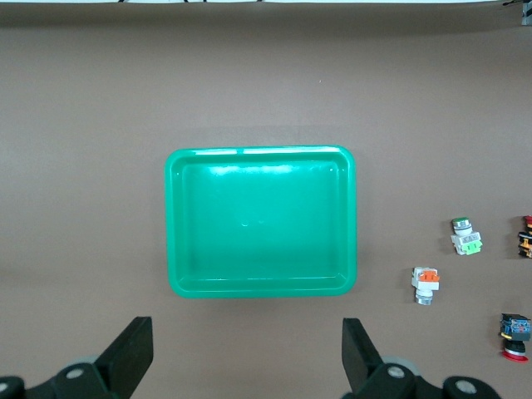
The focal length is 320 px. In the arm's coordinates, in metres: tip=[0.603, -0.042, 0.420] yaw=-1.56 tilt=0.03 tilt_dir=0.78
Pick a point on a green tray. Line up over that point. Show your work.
Green tray: at (261, 219)
Going straight down, the gripper lands at: (268, 221)
Error right in the image ≈ -0.012 m
Error up in the image ≈ 0.003 m
Image right, in the arm's axes = (cos(yaw), sin(yaw)) = (cos(-1.56), sin(-1.56)) = (0.011, -1.000)
Image up, in the arm's axes = (-sin(yaw), cos(yaw)) = (1.000, 0.011)
Move = error right · image right + error up · image up = -0.012 · (0.011, -1.000) + 0.003 · (1.000, 0.011) = (0.003, 0.012) m
Goal = tip + move = (0.603, -0.042) + (0.003, 0.012) = (0.606, -0.030) m
Distance to move = √(0.003² + 0.012²) = 0.012 m
Lined up already (within 0.02 m)? 0.012 < 0.02, so yes
